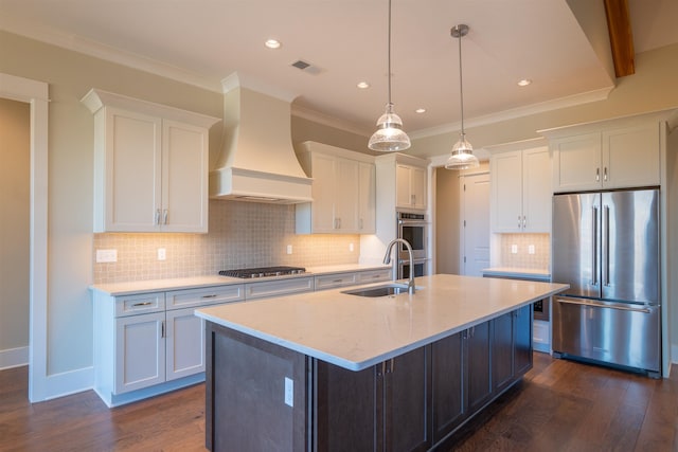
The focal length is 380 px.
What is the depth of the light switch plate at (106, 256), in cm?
321.4
